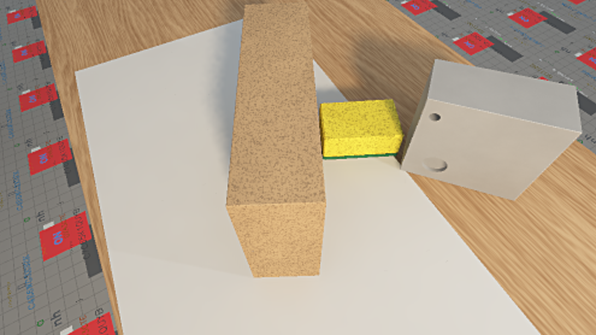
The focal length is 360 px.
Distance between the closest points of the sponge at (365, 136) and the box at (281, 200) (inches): 0.5
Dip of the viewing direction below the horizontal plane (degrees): 57
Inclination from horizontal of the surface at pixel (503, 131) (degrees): 90
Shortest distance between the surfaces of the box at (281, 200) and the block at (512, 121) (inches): 4.1
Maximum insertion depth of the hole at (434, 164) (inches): 0.2
